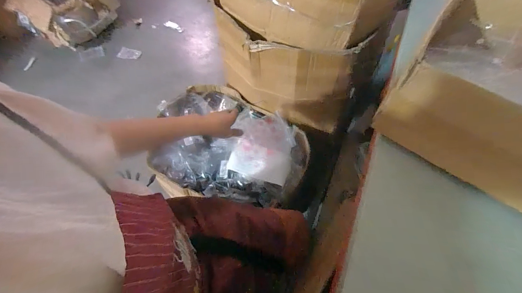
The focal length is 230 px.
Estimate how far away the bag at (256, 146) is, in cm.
83.1
